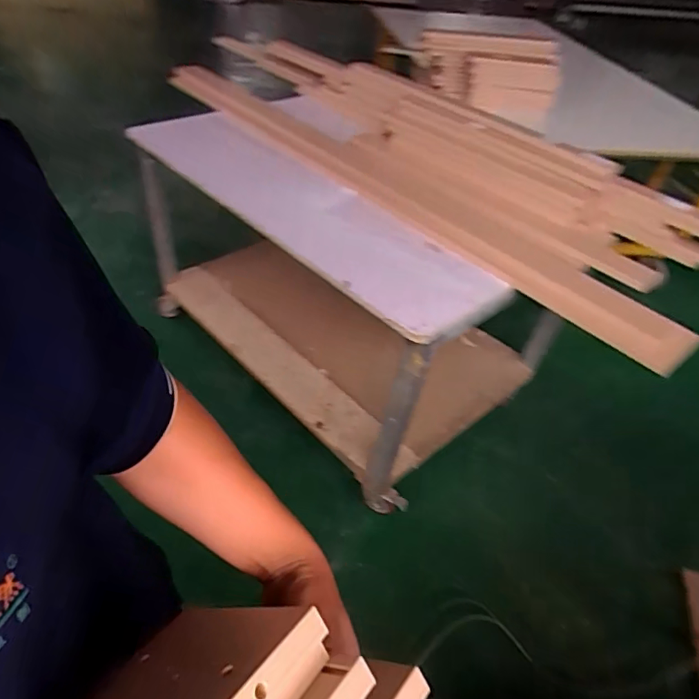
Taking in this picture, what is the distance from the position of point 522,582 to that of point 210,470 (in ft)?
3.763

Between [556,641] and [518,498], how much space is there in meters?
0.396

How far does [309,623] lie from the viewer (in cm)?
26.3

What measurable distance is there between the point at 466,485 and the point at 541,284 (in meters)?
0.666

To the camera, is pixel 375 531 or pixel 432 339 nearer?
pixel 432 339

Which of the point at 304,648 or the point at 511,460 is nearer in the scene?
the point at 304,648

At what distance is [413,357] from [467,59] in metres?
1.506

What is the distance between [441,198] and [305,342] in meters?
0.650

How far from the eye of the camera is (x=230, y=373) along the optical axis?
1585 millimetres

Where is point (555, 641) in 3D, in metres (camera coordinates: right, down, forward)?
(0.492, 0.701, 1.152)

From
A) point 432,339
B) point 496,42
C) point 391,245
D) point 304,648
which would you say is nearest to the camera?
point 304,648

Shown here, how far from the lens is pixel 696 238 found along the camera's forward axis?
1.201m

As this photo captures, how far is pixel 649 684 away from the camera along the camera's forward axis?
1079mm

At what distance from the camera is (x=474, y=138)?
4.472 feet

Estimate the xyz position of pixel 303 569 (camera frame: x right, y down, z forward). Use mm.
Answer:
(-38, 178, 382)

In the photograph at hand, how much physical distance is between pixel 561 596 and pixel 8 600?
1.355 m

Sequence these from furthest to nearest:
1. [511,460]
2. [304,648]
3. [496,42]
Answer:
[496,42], [511,460], [304,648]

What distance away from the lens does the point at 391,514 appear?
136.6 cm

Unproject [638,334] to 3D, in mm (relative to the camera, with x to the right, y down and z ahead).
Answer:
(544, -26, 963)

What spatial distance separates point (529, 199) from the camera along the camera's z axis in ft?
4.209

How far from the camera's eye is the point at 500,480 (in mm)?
1494

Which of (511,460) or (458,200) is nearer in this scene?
(458,200)

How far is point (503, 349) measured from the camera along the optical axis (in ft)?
5.548
